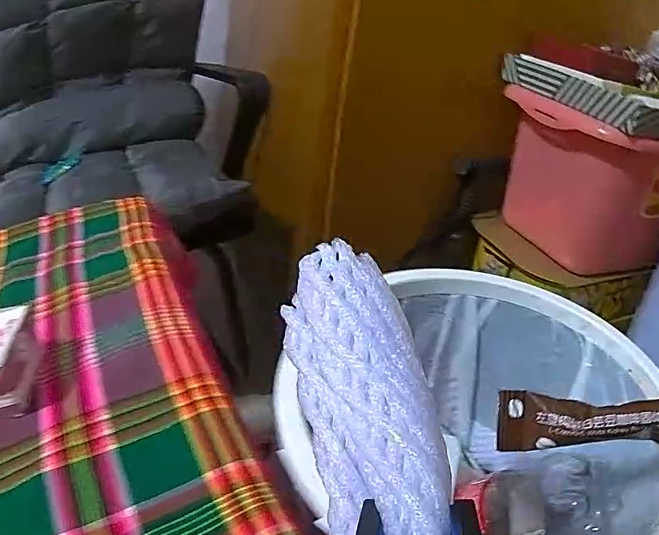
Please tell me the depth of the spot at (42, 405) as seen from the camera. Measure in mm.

Estimated at 221 mm.

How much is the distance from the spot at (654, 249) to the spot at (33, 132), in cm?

I get 94.0 cm.

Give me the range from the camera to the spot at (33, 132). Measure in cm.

Somewhere near 66.6 cm.

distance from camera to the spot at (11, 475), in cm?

Around 18.3 cm.

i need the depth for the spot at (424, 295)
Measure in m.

Approximately 0.321 m.

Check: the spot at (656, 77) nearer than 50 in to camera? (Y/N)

Y

